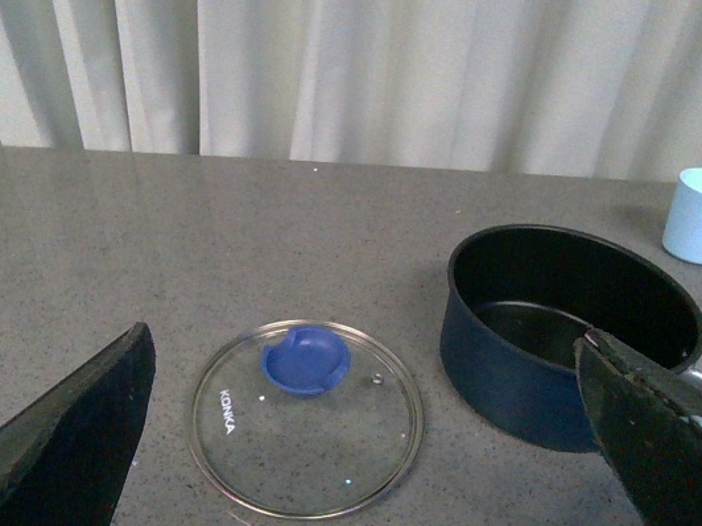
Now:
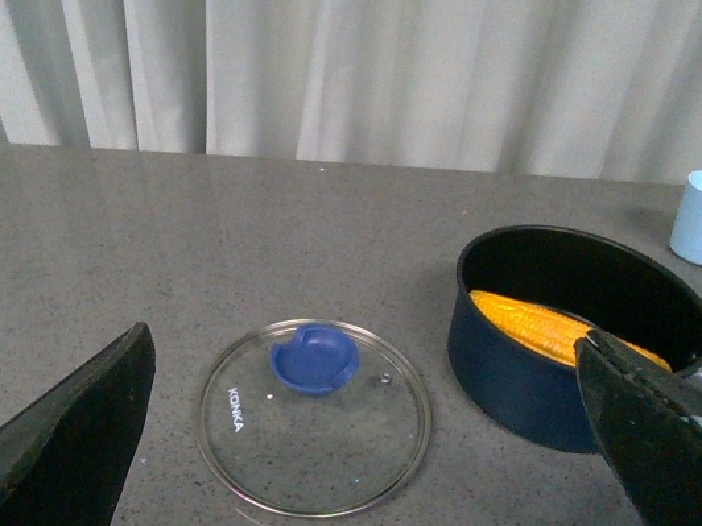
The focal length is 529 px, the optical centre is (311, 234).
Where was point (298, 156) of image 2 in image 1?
[292, 156]
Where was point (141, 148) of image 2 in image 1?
[135, 149]
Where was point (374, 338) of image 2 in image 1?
[366, 338]
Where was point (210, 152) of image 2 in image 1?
[204, 153]
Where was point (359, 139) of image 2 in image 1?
[353, 139]
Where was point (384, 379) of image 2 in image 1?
[376, 379]
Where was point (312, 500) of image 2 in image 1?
[303, 501]
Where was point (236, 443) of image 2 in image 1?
[228, 445]
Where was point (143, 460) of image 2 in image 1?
[135, 463]
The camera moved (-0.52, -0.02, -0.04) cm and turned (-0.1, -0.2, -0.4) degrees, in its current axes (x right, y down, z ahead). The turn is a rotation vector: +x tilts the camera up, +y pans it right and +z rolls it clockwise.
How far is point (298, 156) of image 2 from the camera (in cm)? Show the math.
Same point in image 1: (292, 156)
Lens distortion: small
With the camera's turn undone = (292, 156) rotated by (0.1, 0.2, 0.4) degrees = (294, 155)
Shift in x = 294 − 298 = -4 px, too small to triangulate
Estimated depth ≈ 74.8 cm
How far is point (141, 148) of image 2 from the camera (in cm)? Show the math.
Same point in image 1: (135, 149)
Lens distortion: small
With the camera's turn undone = (135, 149) rotated by (0.1, 0.2, 0.4) degrees = (138, 147)
Shift in x = 138 − 141 = -3 px, too small to triangulate
Estimated depth ≈ 74.7 cm
